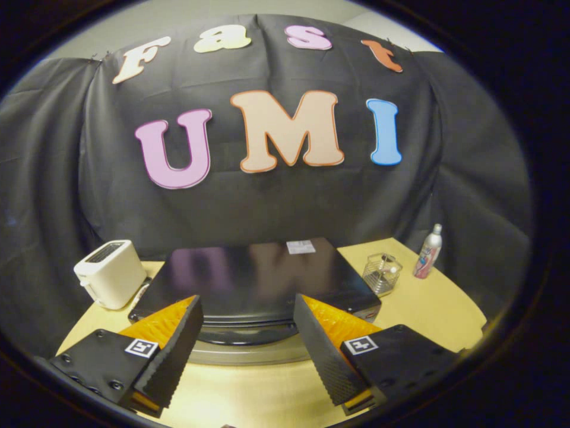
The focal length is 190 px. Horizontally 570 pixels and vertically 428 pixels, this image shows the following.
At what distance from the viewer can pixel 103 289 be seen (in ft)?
0.935

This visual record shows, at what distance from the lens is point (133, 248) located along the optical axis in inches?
17.39

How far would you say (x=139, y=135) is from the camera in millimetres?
490

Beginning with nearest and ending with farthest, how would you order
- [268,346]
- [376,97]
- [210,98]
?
[268,346]
[210,98]
[376,97]

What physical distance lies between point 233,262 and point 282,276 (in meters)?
0.095

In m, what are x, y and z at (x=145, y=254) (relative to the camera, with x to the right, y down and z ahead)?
(-0.565, 0.188, 0.634)

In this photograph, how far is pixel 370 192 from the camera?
2.306 ft

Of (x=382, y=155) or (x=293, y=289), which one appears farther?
(x=382, y=155)

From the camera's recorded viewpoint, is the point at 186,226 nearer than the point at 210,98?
No

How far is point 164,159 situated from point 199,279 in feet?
1.692

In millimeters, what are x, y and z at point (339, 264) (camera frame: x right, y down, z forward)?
(91, 91, 297)

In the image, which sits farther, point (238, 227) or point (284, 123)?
point (238, 227)

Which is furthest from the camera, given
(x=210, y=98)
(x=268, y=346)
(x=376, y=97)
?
(x=376, y=97)

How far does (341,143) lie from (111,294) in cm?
87.8

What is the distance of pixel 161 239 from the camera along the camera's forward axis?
0.629 m

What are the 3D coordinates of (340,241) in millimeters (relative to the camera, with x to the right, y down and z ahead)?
(226, 123, 754)

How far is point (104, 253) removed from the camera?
36.8cm

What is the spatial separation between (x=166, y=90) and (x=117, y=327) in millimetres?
863

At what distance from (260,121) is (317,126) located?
0.610 ft

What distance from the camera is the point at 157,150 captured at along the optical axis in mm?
526

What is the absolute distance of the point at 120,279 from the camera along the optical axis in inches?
13.65

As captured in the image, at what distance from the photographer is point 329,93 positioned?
0.545m

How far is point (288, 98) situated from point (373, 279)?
685mm
